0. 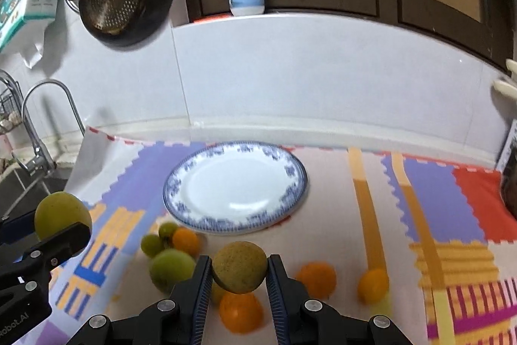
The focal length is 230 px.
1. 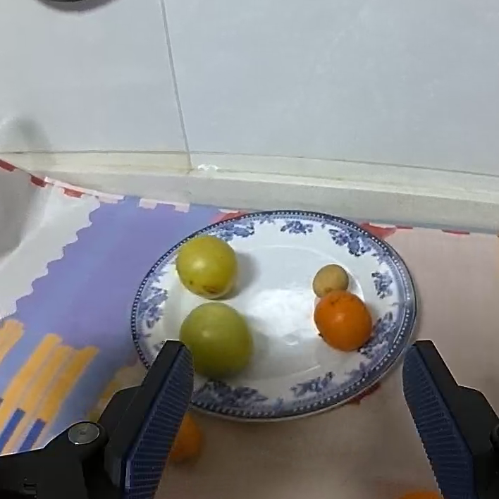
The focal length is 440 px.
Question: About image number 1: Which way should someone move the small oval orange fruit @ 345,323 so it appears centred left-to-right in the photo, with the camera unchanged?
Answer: left

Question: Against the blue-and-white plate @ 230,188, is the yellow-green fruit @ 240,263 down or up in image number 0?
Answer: down

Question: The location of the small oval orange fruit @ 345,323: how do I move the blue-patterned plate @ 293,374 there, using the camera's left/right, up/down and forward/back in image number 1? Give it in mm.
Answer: right: 33 mm / up: 35 mm / back: 1 mm

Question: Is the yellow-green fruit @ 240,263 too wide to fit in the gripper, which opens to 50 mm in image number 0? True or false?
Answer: false

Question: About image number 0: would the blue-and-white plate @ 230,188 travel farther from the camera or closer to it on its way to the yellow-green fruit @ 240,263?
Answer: closer

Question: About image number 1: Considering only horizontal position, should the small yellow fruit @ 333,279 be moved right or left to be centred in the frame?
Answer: left

